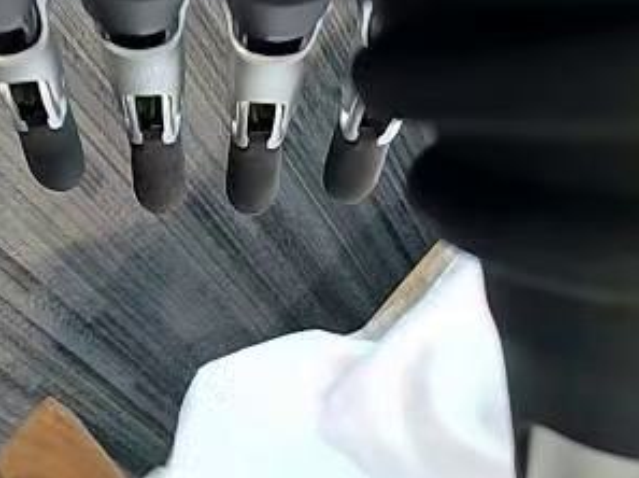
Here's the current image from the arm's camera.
> In this picture, how far from the camera is pixel <138, 252>? No need to be exact.
66 centimeters, roughly.
> In this picture, how far from the camera is pixel <140, 390>? No need to be exact.
70 centimeters, roughly.
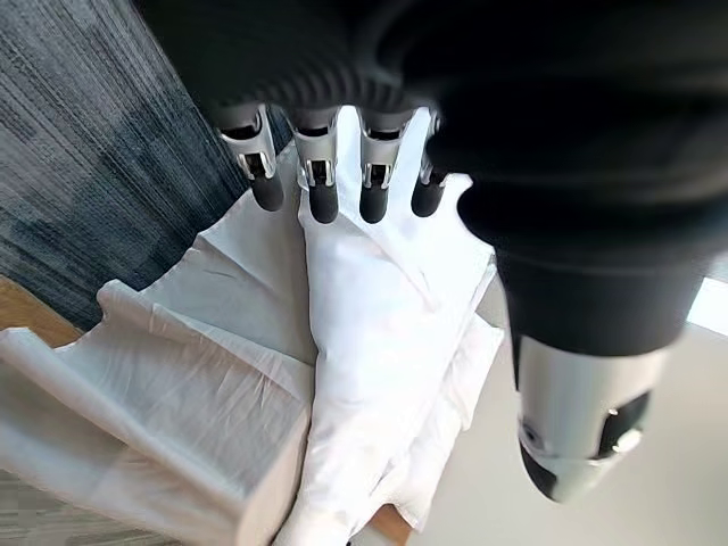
> In this picture, how far from the camera is pixel <158, 209>? No need to be exact.
70 centimeters, roughly.
> In this picture, how far from the camera is pixel <191, 495>? No need to be exact.
37 centimeters, roughly.
